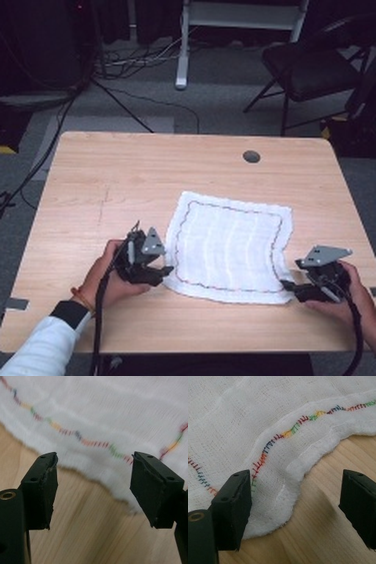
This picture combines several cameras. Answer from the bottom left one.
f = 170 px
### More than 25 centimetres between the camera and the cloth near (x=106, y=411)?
No

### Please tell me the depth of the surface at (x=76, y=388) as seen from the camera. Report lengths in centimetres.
17.0 centimetres

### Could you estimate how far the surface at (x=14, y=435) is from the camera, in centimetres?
15.4 centimetres

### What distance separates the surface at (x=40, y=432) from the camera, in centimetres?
15.4 centimetres

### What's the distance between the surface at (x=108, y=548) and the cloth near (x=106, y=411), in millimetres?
116 millimetres

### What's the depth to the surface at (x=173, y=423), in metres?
0.152 metres

